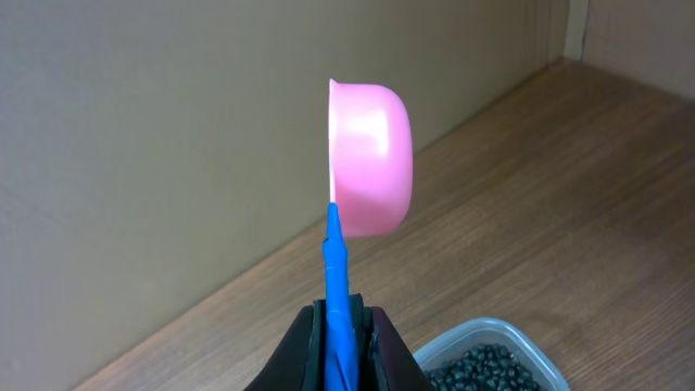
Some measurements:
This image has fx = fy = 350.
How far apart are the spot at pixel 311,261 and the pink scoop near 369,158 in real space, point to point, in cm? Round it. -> 44 centimeters.
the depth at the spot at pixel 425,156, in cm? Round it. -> 60 centimeters.
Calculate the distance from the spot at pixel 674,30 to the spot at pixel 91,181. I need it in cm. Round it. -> 76 centimeters.
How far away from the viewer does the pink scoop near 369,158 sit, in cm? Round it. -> 13 centimeters.
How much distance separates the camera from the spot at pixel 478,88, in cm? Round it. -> 58 centimeters.
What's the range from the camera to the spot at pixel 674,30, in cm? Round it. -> 46 centimeters.
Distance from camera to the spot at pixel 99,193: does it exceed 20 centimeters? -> Yes.
